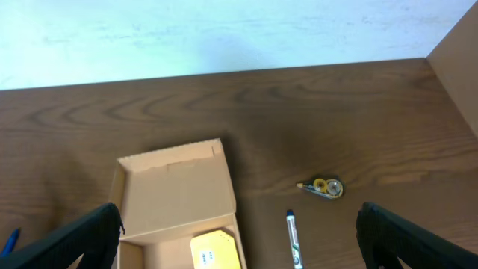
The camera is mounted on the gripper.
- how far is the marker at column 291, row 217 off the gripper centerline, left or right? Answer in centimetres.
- Roughly 10.5 centimetres to the right for the marker at column 291, row 217.
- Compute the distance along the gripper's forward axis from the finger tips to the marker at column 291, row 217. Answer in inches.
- Around 11.5 inches forward.
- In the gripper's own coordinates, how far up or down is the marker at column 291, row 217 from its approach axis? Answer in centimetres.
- The gripper's vertical error to the marker at column 291, row 217, expressed in its own frame, is 27.6 centimetres down.
